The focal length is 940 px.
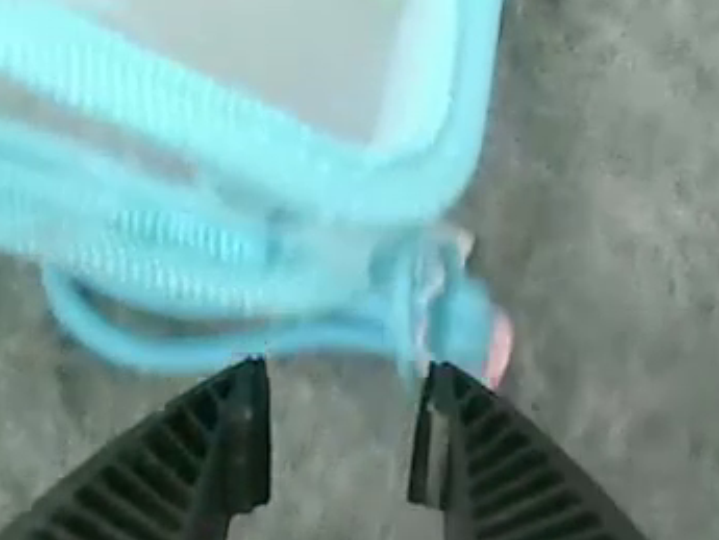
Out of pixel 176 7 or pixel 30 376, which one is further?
pixel 176 7

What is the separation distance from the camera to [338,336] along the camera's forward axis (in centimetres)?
19.4

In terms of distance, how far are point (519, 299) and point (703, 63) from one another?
73 mm

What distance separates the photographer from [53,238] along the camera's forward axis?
0.146m

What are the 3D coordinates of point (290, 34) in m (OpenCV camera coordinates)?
(-0.016, -0.056, 0.220)

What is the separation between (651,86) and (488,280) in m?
0.061

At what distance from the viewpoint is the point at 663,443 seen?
0.205m

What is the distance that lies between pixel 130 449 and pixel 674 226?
0.146 meters

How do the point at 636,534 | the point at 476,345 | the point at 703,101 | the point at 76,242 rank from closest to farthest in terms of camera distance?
the point at 636,534
the point at 76,242
the point at 476,345
the point at 703,101

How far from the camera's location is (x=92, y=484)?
0.336 ft

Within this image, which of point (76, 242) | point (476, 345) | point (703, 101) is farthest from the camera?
point (703, 101)

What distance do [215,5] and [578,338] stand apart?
0.114 metres

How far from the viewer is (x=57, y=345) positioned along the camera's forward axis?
0.196 meters

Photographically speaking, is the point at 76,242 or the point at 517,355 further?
the point at 517,355

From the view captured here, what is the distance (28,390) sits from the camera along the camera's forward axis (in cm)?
19.4

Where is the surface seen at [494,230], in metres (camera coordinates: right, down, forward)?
(0.030, -0.009, 0.209)

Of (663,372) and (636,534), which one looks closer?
(636,534)

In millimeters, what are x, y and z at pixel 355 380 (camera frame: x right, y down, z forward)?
(-1, 24, 201)

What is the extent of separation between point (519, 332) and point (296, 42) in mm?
85

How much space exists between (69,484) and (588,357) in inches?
5.20

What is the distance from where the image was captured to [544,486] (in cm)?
10.7

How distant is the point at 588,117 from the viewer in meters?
0.216

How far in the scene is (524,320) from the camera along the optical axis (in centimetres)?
20.7
